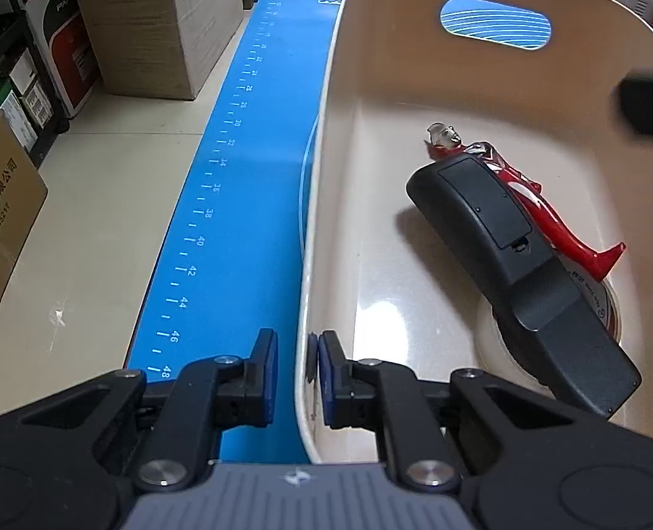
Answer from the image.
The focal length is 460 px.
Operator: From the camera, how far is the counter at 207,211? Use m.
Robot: 0.262 m
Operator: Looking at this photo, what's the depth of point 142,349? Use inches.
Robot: 8.6 in
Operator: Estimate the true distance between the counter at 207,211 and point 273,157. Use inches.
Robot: 2.3 in
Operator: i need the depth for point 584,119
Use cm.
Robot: 28.9 cm
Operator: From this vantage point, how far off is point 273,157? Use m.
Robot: 0.286 m
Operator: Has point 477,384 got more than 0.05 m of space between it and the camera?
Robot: yes
